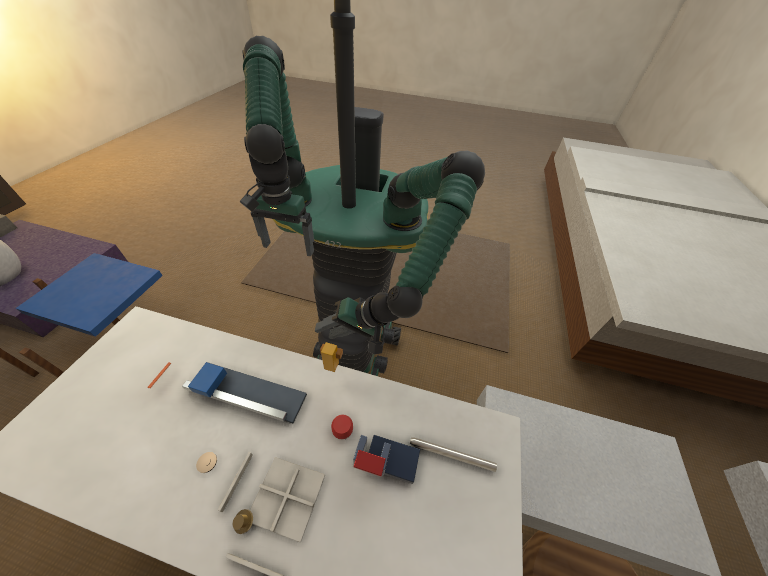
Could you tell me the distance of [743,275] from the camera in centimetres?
181.4

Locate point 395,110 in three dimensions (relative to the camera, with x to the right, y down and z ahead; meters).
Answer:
(0.189, -2.912, 5.127)

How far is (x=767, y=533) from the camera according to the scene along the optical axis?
930 millimetres

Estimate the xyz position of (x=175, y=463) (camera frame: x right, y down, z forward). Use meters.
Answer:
(-0.532, 0.448, 0.797)

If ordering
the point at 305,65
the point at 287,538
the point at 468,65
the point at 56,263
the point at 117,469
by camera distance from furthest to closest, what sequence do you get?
the point at 305,65, the point at 468,65, the point at 56,263, the point at 117,469, the point at 287,538

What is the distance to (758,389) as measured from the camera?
5.614ft

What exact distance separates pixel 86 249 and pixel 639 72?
7.093 meters

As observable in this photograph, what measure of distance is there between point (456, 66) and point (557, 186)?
11.614ft

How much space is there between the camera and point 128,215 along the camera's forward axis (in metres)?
2.888

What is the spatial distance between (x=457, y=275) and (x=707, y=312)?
4.730 ft

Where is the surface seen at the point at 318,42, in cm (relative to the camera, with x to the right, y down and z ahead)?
(-116.4, -436.4, 555.5)

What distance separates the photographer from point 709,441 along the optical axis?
69.83 inches

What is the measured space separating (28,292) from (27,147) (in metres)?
2.326

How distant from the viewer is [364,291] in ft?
4.125

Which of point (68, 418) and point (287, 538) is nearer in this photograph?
point (287, 538)

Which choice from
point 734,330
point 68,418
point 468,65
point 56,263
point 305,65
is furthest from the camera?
point 305,65

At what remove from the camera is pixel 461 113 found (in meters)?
5.195

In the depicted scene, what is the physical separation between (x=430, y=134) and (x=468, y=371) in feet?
12.311

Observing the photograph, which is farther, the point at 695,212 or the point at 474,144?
the point at 474,144

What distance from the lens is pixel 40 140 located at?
10.626 ft

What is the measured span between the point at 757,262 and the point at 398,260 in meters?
2.276

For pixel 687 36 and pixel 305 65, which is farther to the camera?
pixel 305 65

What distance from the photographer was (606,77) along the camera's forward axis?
482.8 cm
